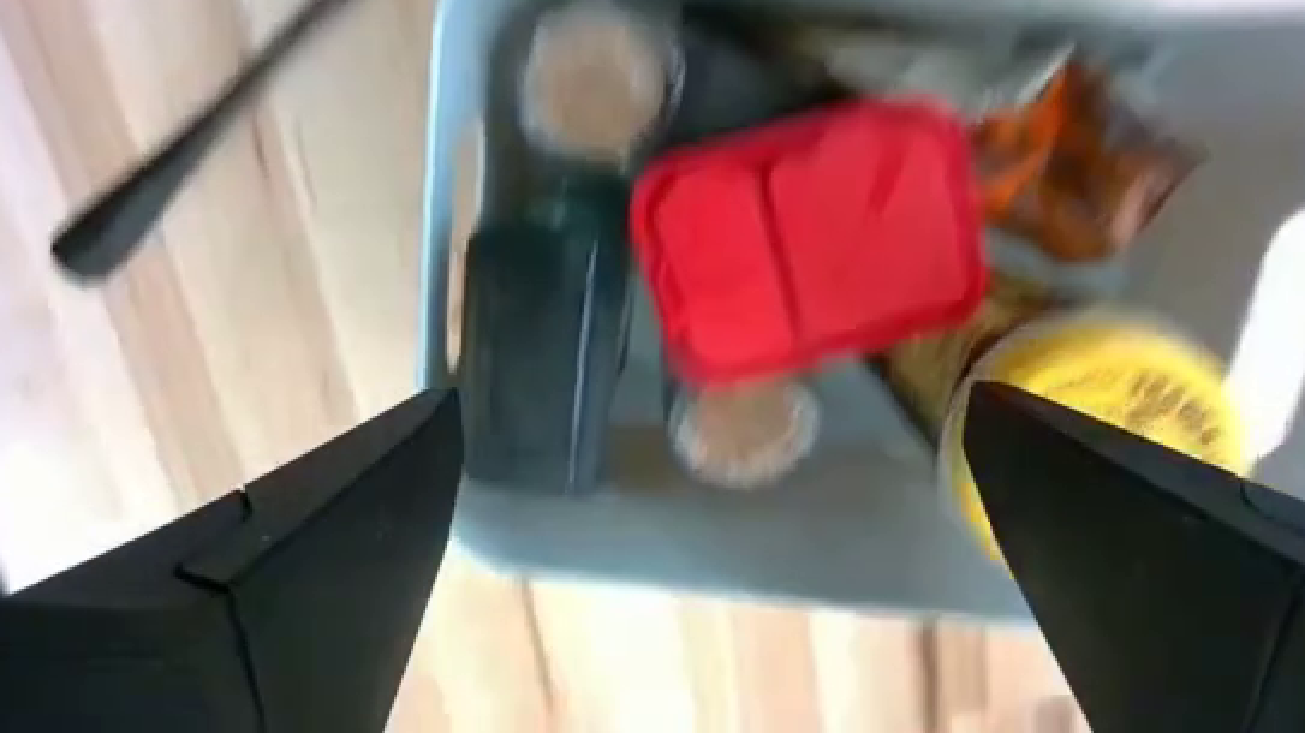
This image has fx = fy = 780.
**Question:** how wide would u say the red flip lid at pixel [803, 217] is
**Answer:** 0.064 metres

**Question:** I'd like to know which is nearer the camera: the yellow lid at pixel [1113, 368] or the red flip lid at pixel [803, 217].
**Answer:** the yellow lid

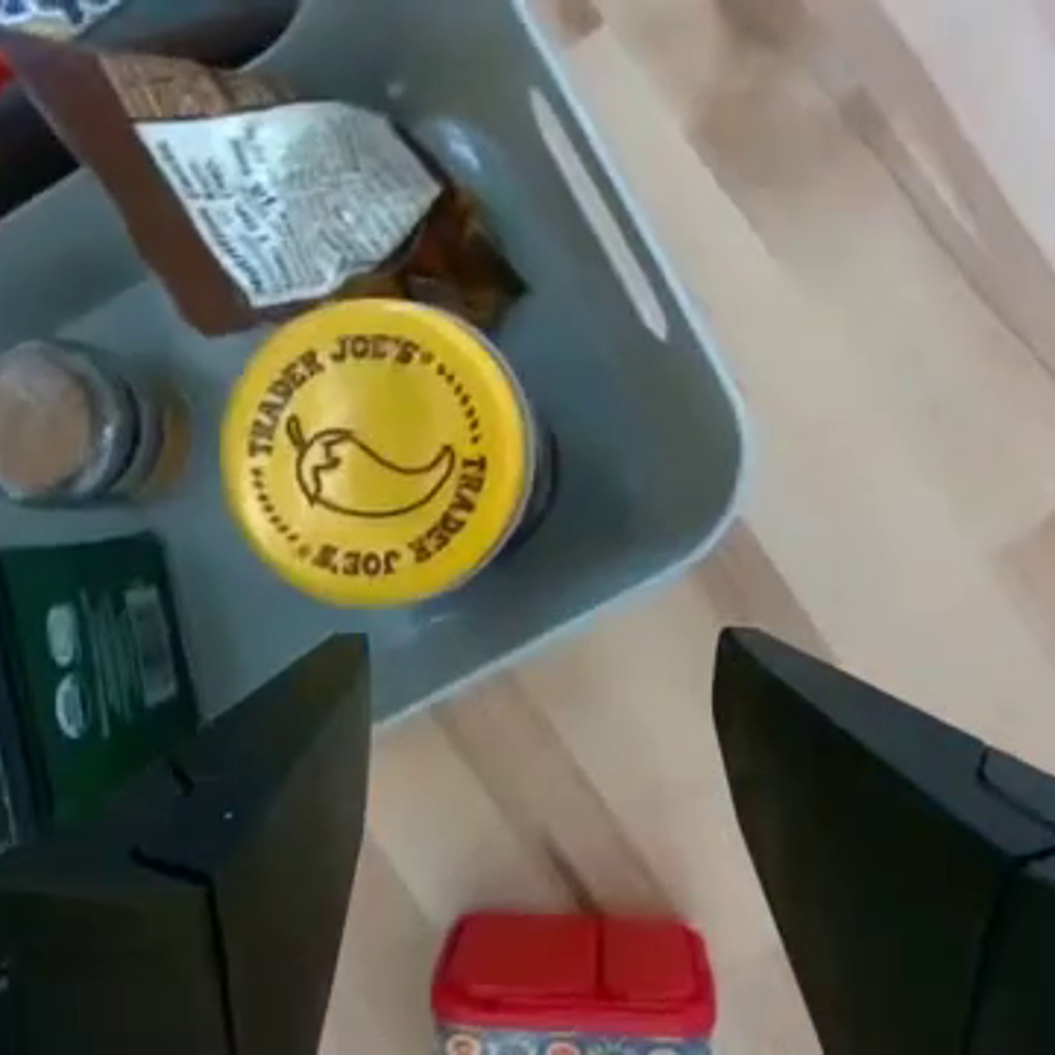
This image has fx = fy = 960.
**Question:** how wide would u say the yellow-lidded jar at pixel [376, 441] is
**Answer:** 0.050 metres

**Question:** I'd like to know which is nearer the camera: the red lid at pixel [540, 971] or the crinkled brown foil packet at pixel [104, 92].
**Answer:** the crinkled brown foil packet

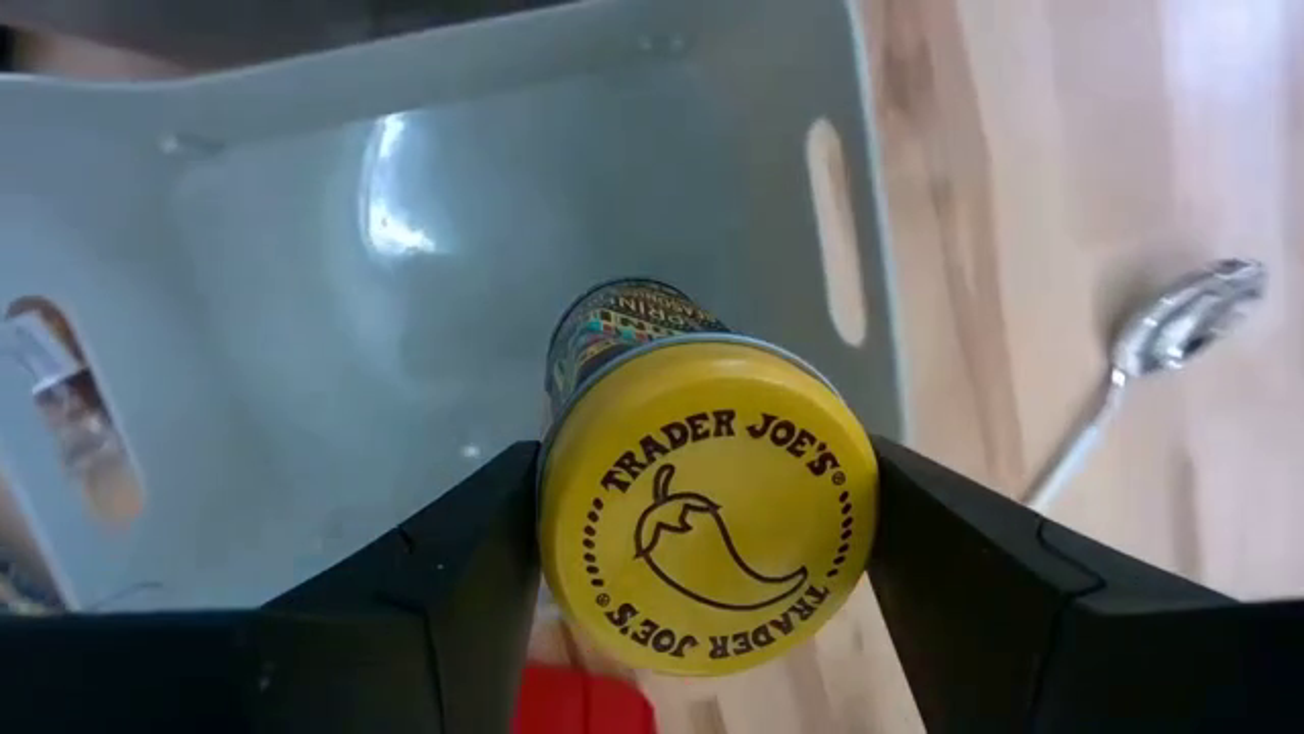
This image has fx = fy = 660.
**Question:** how wide would u say the yellow lid at pixel [708, 490] is
**Answer:** 0.046 metres

**Question:** I'd like to know which is nearer the camera: the shiny metal spoon at pixel [1197, 312] or the yellow lid at pixel [708, 490].
**Answer:** the yellow lid

